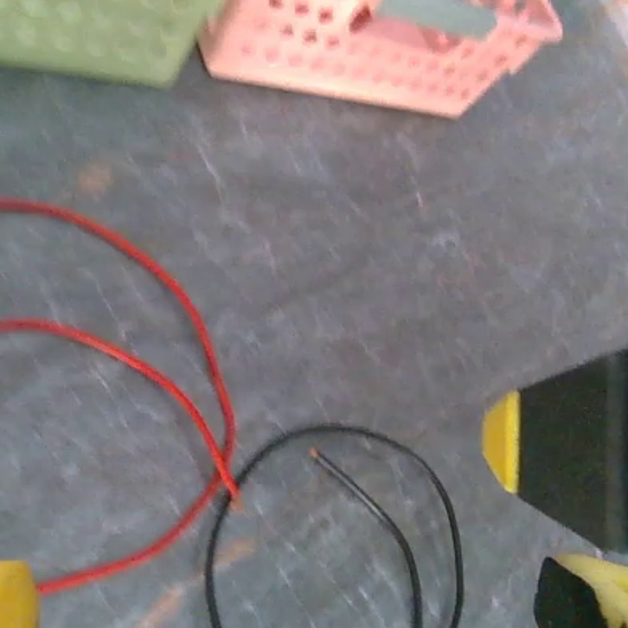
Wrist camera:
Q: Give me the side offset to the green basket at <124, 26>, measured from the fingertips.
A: left 3 inches
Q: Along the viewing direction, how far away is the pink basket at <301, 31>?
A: 13 inches
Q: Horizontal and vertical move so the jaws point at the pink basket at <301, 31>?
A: right 0 inches, up 3 inches
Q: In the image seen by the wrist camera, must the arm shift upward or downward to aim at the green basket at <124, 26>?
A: up
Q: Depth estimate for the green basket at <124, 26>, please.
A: 11 inches
